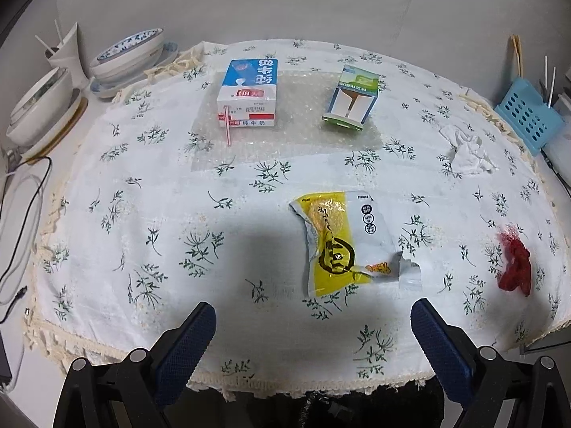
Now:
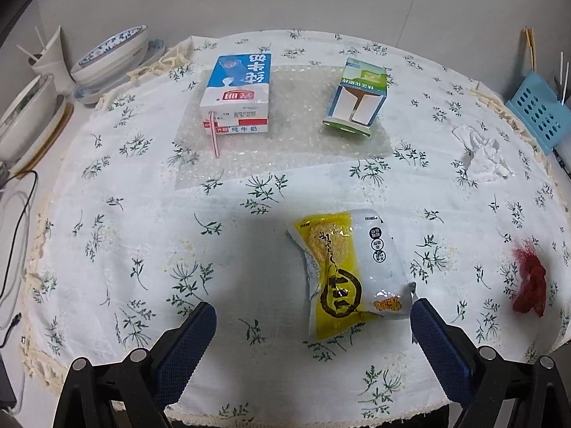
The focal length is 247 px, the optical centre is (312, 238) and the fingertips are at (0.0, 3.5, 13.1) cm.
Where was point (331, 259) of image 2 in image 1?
[327, 227]
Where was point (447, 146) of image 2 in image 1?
[433, 143]
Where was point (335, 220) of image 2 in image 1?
[331, 197]
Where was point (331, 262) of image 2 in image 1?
[327, 229]
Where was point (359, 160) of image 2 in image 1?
[353, 151]
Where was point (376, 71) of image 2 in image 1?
[369, 76]
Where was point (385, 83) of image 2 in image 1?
[377, 87]
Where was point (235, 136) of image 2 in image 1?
[245, 128]
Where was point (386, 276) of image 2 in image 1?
[376, 245]
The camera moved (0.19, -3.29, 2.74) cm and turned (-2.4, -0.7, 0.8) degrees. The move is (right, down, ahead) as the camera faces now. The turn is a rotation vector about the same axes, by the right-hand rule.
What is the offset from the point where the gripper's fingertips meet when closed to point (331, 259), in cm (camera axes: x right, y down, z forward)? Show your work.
Match in image 1: (327, 227)
Lens distortion: small
Corrected for the turn = (327, 227) rotated by (2.4, 0.7, -0.8) degrees = (330, 216)
Shift in y = 216 − 259 = -43 px
Pixels from centre = 216 − 238 = -22 px
Depth = (focal length × move down − pixels from centre × move ahead) ÷ shift = (247 × (-3.29) − (-22) × 2.74) ÷ (-43) = (-812.63 − (-60.28)) ÷ (-43) = -752.35 ÷ (-43) = 17.5 cm
Right of the camera = (x − centre x) × depth ÷ focal length = (331 − 312) × 17.5 ÷ 247 = 1.3 cm
Down from the camera = (y − centre y) × depth ÷ focal length = (259 − 238) × 17.5 ÷ 247 = 1.5 cm
From the fingertips = (right, down, depth) − fingertips = (1.3, 1.5, 17.5) − (0.0, 3.5, 13.1) = (1.3, -2.0, 4.4) cm
Between the fingers? no
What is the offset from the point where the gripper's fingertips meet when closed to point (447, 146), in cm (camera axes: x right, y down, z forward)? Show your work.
Match in image 1: (433, 143)
Lens distortion: too large to triangulate
Depth by eye ≈ 26.7 cm
Right of the camera ≈ 17.3 cm
Down from the camera ≈ -11.9 cm
From the fingertips = (right, down, depth) − fingertips = (17.3, -11.9, 26.7) − (0.0, 3.5, 13.1) = (17.3, -15.4, 13.6) cm
Between the fingers? no
